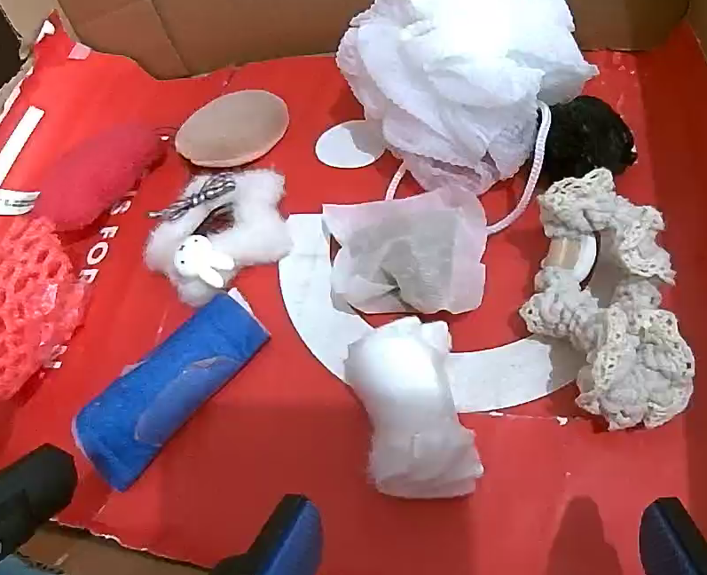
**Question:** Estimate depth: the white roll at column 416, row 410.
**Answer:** about 14.2 cm

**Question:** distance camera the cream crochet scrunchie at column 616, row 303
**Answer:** about 14.3 cm

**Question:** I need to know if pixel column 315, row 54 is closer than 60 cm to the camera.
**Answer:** yes

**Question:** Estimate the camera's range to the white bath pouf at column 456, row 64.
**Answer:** about 17.3 cm

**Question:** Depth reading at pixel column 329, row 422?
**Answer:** about 16.8 cm

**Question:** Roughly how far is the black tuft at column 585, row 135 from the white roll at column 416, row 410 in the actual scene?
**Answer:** about 10.7 cm

